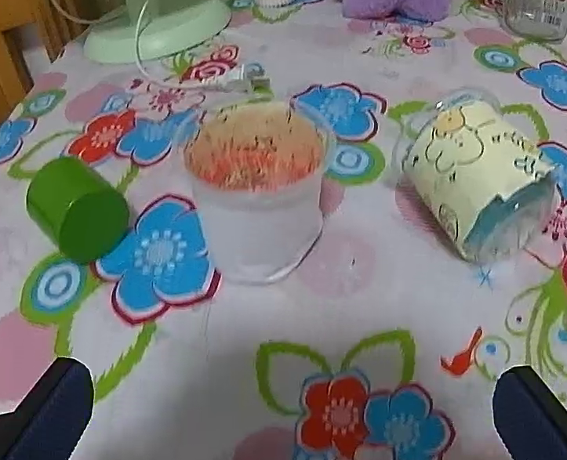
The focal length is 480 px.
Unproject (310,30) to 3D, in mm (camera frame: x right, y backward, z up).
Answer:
(29, -477, 210)

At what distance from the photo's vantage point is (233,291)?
0.256 m

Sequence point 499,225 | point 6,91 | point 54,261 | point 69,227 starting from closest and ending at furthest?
1. point 499,225
2. point 69,227
3. point 54,261
4. point 6,91

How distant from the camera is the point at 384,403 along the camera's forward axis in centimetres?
20.4

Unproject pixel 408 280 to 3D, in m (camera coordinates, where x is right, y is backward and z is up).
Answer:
(0.066, -0.249, -0.027)

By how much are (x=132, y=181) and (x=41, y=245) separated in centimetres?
7.9

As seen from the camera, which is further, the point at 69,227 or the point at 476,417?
the point at 69,227

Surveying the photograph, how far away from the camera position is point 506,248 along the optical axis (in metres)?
0.250

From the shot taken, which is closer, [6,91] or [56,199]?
[56,199]

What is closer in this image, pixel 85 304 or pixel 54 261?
pixel 85 304

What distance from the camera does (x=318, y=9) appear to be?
0.516 m

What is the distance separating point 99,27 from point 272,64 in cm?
23.4

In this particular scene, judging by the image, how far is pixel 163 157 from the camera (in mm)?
343

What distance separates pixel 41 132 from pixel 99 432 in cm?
29.5

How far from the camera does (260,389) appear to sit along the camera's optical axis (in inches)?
8.48

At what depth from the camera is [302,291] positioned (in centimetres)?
25.2

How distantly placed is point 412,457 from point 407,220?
141 millimetres

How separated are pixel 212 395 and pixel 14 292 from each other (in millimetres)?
150

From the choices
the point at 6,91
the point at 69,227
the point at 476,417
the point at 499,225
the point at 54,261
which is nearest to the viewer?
the point at 476,417

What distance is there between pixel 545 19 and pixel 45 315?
0.519m

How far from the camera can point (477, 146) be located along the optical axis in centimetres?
22.3

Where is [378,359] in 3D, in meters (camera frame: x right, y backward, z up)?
(0.045, -0.220, -0.061)

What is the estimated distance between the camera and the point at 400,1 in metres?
0.464
